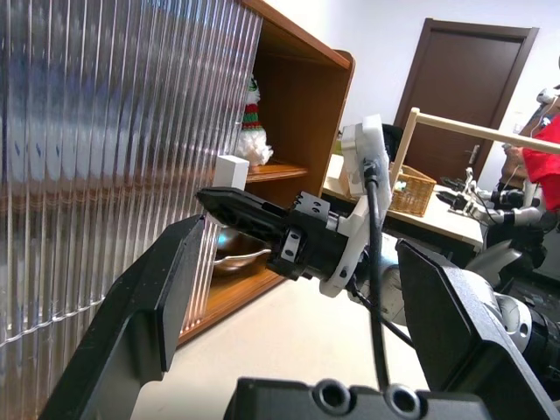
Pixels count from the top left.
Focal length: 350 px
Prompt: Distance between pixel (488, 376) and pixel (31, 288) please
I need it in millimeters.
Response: around 218 mm

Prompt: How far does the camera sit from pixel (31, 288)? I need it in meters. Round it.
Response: around 0.19 m

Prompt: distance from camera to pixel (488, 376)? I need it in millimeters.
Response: around 71 mm

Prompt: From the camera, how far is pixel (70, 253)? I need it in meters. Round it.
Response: around 0.20 m

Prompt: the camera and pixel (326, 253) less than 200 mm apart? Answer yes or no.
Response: no

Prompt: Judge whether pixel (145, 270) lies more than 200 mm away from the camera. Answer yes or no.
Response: no

